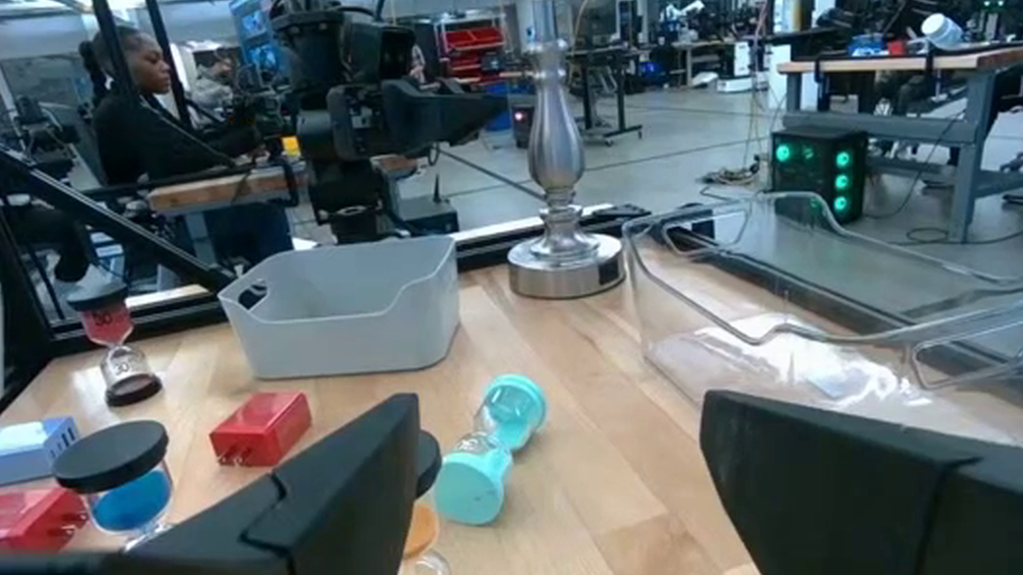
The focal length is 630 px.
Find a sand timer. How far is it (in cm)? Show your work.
Pixel: (95, 301)
Edge pixels: (94, 287), (138, 401)
Size in the image = sqrt((138 - 94)^2 + (401 - 287)^2) = 122 px
Physical size ≈ 10.8 cm
Distance from the camera = focal length * physical size / size in the image = 630 * 10.8 / 122 = 55.8 cm
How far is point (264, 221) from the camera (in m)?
1.84
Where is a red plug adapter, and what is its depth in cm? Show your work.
Pixel: (254, 436)
Edge pixels: (225, 464), (303, 395)
Size in the image = sqrt((303 - 225)^2 + (464 - 395)^2) = 104 px
Physical size ≈ 7.0 cm
Distance from the camera = focal length * physical size / size in the image = 630 * 7.0 / 104 = 42.4 cm
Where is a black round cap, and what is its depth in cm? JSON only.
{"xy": [117, 453], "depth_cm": 27.9}
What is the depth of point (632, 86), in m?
5.54
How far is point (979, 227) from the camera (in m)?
3.03
